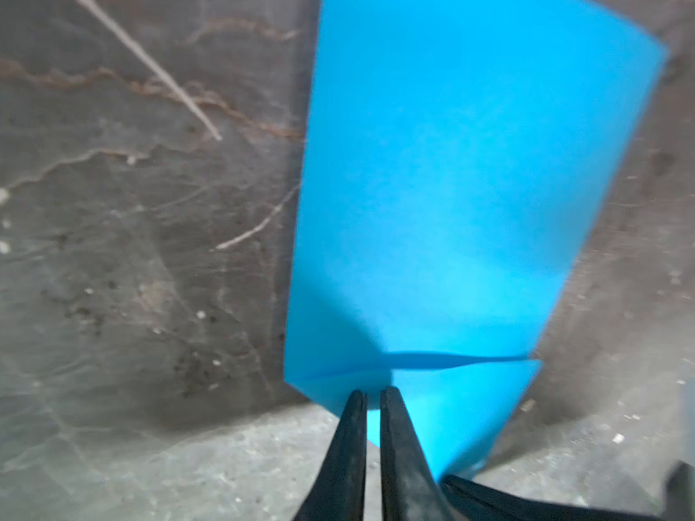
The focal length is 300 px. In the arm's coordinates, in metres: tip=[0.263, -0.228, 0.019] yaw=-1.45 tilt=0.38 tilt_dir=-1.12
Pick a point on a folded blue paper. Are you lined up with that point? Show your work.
Folded blue paper: pixel (448, 192)
Spot straight below the gripper: (363, 393)
Gap right in the image: about 0.026 m
Gap up in the image: about 0.062 m
Image right, in the arm's axes = (cos(yaw), sin(yaw)) = (cos(-1.45), sin(-1.45)) = (0.121, -0.993)
Image up, in the arm's axes = (-sin(yaw), cos(yaw)) = (0.993, 0.121)
Move = gap right * image right + gap up * image up = 0.026 * (0.121, -0.993) + 0.062 * (0.993, 0.121) = (0.065, -0.018) m
Target = tip + move = (0.263, -0.228) + (0.065, -0.018) = (0.328, -0.246) m
Distance to move = sqrt(0.065^2 + (-0.018)^2) = 0.067 m
Lined up (within 0.02 m)? 0.067 >= 0.02, so no
